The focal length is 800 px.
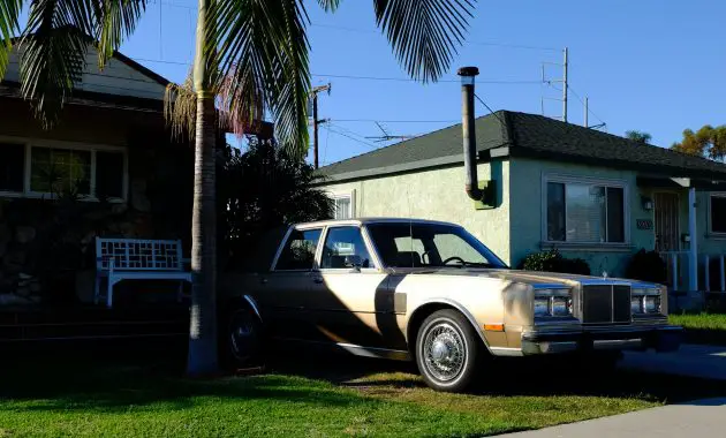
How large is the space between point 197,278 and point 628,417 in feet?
14.2

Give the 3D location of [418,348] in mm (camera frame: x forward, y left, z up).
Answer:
(7340, -514, -1193)

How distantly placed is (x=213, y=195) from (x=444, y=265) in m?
2.52

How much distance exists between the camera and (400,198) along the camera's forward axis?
56.0 ft

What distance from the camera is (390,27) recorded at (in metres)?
8.38

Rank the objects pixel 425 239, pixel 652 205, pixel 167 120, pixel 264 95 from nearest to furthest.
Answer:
pixel 264 95 → pixel 425 239 → pixel 167 120 → pixel 652 205

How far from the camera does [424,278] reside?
745 cm

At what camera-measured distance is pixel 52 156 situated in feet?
37.1

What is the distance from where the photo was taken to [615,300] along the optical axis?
7.09 metres

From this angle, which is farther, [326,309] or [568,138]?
[568,138]

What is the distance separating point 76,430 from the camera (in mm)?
5598

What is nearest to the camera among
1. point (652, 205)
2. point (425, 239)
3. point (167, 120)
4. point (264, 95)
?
point (264, 95)

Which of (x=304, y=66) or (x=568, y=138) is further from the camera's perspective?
(x=568, y=138)

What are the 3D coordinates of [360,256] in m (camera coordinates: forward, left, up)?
(8.24, 0.03, -0.39)

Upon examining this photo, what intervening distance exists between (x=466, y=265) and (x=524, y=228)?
6539 mm

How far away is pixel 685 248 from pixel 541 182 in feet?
16.1

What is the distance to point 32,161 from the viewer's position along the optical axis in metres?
11.1

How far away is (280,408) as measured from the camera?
6391mm

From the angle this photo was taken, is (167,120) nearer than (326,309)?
No

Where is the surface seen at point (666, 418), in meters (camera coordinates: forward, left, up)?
(6.27, -2.39, -1.57)

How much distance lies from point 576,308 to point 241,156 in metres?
6.47

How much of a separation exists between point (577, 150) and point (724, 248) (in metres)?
5.20

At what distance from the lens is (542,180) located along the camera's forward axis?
1508cm
